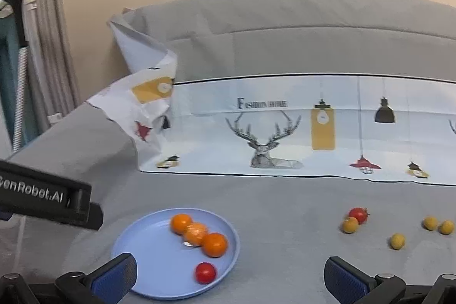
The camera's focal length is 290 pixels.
What would you say the width of the orange located at (215, 244) is? Edge to edge, the orange located at (215, 244) spans 37 mm.
